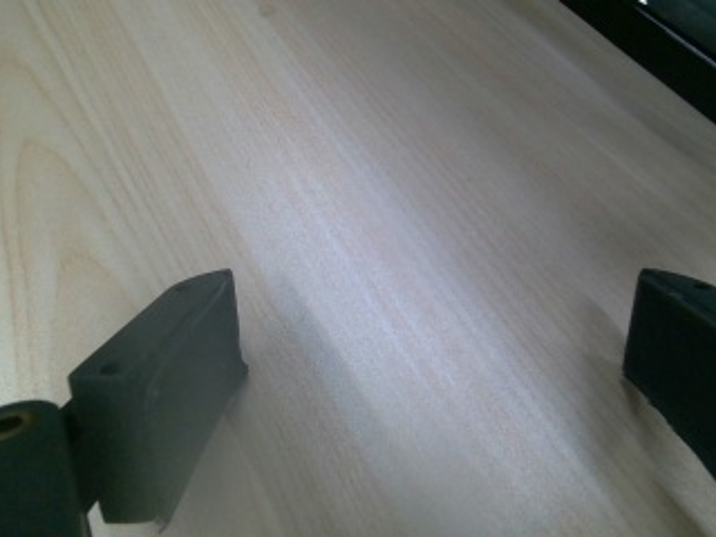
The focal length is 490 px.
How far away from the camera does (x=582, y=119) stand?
131 millimetres

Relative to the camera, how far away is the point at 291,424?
9.8cm

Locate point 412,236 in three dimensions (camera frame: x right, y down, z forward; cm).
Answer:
(1.3, -0.8, 11.7)

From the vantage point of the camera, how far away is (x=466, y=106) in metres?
0.14

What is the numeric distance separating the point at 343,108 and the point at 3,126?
0.320ft

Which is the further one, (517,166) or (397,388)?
(517,166)

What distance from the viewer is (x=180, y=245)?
0.397 feet

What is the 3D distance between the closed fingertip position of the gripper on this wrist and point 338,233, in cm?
2.6

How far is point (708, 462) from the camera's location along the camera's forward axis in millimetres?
68

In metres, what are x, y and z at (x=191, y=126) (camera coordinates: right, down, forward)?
(-0.047, -0.040, 0.140)

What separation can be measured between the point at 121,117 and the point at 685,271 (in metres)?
0.15

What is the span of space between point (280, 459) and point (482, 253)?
0.205 ft

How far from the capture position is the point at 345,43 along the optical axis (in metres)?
0.15

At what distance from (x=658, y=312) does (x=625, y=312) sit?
29 mm

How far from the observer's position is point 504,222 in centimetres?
11.7

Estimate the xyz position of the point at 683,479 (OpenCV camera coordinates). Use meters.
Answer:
(0.061, 0.040, 0.087)

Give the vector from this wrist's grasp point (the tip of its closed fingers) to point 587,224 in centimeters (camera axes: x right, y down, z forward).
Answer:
(4.0, -1.7, 0.3)

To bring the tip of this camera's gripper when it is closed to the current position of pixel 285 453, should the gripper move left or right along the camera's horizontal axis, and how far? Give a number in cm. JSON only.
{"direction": "left", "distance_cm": 3.0}

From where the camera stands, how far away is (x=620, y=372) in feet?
0.32

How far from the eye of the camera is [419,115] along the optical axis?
13.6 centimetres

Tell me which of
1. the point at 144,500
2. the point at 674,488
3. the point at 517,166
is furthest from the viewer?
the point at 517,166

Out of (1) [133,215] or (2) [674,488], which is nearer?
(2) [674,488]

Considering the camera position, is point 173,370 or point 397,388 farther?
point 397,388

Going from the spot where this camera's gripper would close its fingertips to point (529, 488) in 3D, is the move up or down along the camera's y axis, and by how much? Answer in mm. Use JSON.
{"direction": "down", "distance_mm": 35}

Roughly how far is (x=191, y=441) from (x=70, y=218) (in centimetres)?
8.2

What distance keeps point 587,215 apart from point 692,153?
37 millimetres

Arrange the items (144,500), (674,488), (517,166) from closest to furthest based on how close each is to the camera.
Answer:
(144,500) < (674,488) < (517,166)
